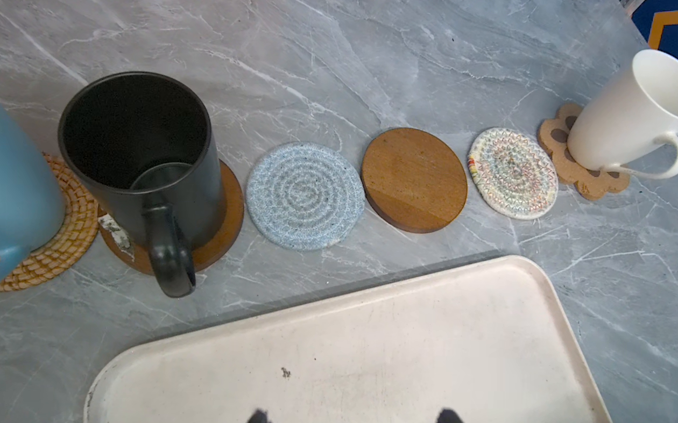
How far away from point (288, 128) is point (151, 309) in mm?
196

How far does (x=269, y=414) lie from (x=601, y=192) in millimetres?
408

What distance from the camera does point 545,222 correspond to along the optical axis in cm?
37.7

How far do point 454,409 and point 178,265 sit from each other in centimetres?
23.1

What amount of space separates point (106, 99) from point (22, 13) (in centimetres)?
24.0

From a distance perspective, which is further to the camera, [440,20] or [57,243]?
[440,20]

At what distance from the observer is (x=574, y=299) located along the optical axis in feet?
1.129

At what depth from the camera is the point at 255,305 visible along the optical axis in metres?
0.293

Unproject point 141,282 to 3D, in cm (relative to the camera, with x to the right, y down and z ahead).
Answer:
(-15.2, 5.2, 28.6)

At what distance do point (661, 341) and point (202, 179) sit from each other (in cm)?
44.2

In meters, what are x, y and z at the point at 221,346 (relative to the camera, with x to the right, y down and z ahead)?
(-0.088, 0.095, 0.273)

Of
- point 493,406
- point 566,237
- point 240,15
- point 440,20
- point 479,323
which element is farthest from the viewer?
point 440,20

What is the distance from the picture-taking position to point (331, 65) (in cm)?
41.5

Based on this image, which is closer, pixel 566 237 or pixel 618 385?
pixel 618 385

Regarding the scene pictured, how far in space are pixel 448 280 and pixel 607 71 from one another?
0.414 m

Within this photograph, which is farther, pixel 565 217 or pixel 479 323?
pixel 565 217

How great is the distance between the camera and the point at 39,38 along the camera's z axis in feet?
1.189

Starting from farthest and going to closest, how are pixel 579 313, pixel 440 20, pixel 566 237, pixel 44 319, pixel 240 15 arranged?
pixel 440 20
pixel 240 15
pixel 566 237
pixel 579 313
pixel 44 319

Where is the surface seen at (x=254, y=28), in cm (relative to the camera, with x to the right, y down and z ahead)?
(-9.4, -19.0, 41.7)

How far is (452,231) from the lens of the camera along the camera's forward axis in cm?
35.2

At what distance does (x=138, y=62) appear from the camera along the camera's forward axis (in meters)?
0.371

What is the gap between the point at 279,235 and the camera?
1.028 ft

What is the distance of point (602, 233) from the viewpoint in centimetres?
38.4
